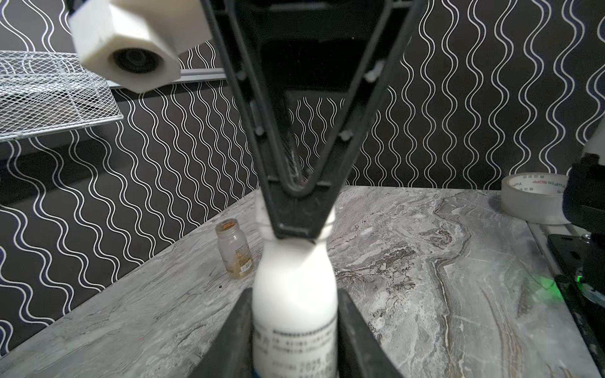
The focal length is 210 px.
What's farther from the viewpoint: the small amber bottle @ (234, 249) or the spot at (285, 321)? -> small amber bottle @ (234, 249)
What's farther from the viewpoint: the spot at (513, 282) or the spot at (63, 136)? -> spot at (63, 136)
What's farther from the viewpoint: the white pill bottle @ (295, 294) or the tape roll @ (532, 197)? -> tape roll
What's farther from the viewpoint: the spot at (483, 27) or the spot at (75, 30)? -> spot at (483, 27)
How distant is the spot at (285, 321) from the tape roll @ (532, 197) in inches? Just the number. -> 18.5
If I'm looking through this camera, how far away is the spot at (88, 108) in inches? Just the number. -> 14.6
